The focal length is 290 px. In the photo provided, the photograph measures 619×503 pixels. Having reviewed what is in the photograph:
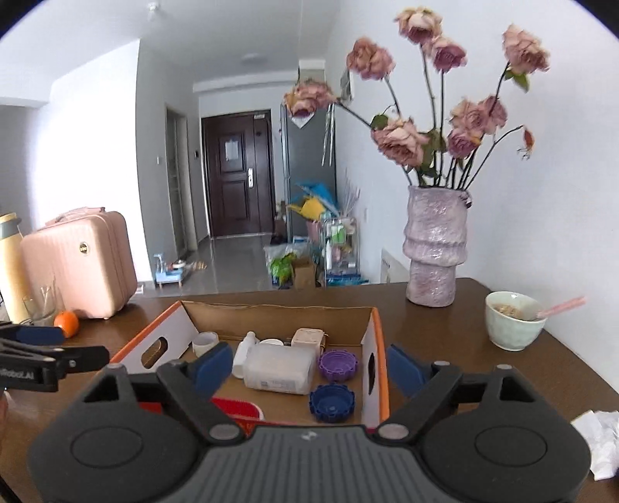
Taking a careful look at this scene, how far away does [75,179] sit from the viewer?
84.53 inches

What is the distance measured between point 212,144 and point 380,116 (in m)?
4.678

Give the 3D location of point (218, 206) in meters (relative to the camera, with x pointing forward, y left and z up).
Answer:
(4.618, 1.579, 1.229)

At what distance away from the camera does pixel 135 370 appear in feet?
1.064

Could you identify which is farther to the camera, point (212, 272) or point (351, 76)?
point (212, 272)

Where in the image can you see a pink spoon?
(564, 307)

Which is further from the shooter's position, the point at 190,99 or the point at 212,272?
the point at 190,99

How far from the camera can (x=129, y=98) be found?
78.15 inches

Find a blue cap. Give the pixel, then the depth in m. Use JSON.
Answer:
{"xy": [331, 402], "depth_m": 0.316}

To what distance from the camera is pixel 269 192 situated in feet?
15.188

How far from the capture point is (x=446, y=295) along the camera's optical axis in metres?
0.546

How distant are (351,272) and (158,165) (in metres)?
2.475

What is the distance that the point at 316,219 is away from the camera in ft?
8.370

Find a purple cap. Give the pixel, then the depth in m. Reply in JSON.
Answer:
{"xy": [337, 365], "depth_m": 0.372}

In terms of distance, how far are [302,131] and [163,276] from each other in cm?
211.9

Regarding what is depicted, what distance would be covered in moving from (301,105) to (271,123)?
454.8cm

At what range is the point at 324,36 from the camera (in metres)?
2.304

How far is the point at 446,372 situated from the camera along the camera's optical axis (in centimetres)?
8.3

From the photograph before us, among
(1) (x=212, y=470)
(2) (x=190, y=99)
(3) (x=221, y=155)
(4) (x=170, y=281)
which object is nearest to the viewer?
(1) (x=212, y=470)

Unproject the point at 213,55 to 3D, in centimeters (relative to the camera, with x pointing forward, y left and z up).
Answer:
(263.4, 122.1, 280.5)
